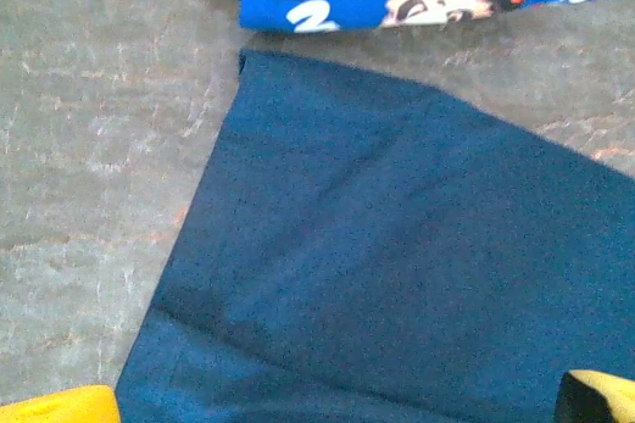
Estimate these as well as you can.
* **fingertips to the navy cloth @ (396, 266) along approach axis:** 0.208 meters
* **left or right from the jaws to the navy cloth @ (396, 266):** right
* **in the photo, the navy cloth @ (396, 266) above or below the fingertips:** above
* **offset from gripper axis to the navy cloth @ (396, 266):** right: 0.041 meters, down: 0.097 meters
